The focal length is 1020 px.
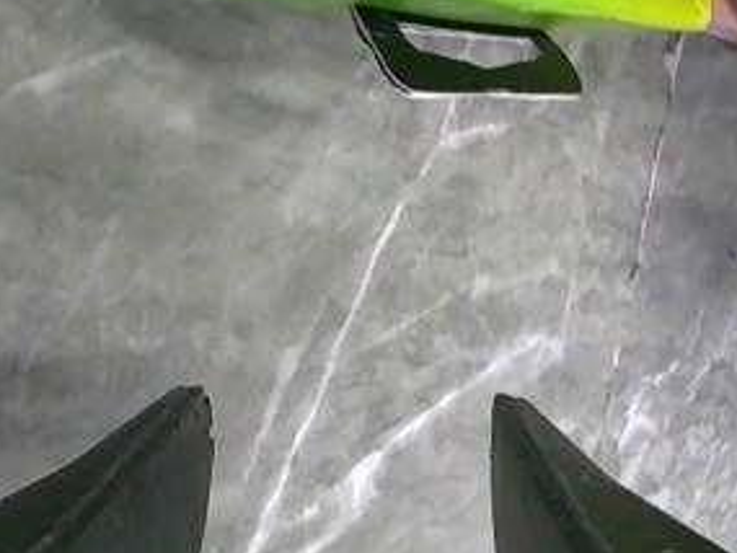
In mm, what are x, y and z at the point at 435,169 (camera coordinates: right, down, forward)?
(18, -29, 276)

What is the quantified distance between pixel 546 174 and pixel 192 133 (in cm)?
12.9

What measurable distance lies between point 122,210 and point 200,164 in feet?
0.07

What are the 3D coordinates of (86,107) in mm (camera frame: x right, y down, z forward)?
(-56, -34, 203)

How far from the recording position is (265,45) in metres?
0.23

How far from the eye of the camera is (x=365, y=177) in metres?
0.26

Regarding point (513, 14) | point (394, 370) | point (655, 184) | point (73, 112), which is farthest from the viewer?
point (655, 184)

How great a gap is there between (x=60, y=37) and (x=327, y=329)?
9.7 cm

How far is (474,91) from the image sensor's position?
17.9 centimetres

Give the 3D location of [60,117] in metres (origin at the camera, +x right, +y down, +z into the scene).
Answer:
(-0.060, -0.031, 0.200)

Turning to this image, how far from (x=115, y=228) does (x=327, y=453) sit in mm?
85

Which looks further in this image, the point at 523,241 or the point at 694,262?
the point at 694,262

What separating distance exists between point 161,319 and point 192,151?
37mm

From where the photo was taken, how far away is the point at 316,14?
241 millimetres

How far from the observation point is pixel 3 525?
0.302ft

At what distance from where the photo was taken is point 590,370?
342mm

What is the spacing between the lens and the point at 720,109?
382mm

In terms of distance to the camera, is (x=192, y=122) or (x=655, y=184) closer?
(x=192, y=122)

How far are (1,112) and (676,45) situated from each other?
0.24 m

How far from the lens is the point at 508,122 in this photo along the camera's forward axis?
0.968 feet

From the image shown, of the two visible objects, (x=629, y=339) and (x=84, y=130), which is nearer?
(x=84, y=130)

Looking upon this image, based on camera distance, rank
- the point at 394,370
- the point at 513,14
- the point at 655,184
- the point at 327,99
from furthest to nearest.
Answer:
the point at 655,184
the point at 394,370
the point at 327,99
the point at 513,14

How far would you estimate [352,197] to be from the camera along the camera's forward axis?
0.26m
